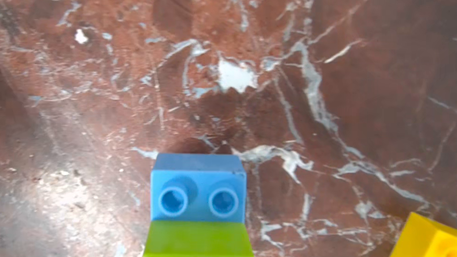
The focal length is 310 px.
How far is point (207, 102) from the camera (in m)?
0.158
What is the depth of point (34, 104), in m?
0.156
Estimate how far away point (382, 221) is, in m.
0.169
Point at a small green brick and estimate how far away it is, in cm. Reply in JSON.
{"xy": [197, 255], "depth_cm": 8.7}
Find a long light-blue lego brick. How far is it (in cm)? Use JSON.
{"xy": [200, 184], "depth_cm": 10.4}
